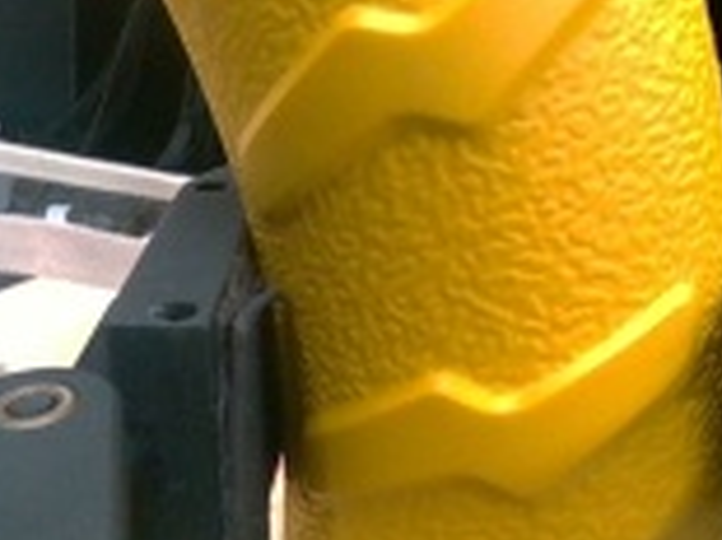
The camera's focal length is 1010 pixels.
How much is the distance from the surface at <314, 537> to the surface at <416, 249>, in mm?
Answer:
My estimate is 29 mm.
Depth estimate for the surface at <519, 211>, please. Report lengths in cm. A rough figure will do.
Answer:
8 cm, roughly.
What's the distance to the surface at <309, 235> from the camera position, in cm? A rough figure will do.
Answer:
The surface at <309, 235> sits about 8 cm away.
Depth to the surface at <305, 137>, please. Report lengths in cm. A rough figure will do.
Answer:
Roughly 8 cm from the viewpoint.
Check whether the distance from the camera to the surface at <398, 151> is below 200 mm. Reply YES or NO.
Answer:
YES.
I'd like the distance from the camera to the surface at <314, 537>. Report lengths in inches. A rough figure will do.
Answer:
The depth is 4 in.
